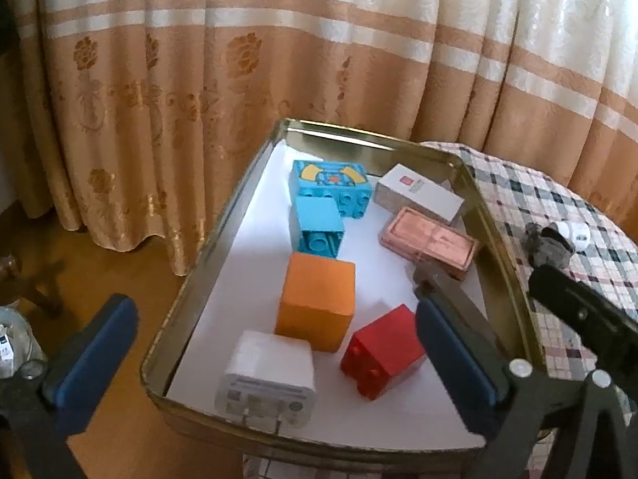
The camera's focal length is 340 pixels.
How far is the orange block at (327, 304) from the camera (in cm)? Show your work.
Real size ≈ 3.7 cm
Edge pixels: (281, 295), (354, 310)
Apparent size = √((354 − 281)² + (310 − 295)²) = 75 px
Distance = focal length × real size ÷ apparent size = 340 × 3.7 ÷ 75 = 16.8 cm
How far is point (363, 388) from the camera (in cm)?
15.1
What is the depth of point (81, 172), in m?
0.796
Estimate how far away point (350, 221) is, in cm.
27.7
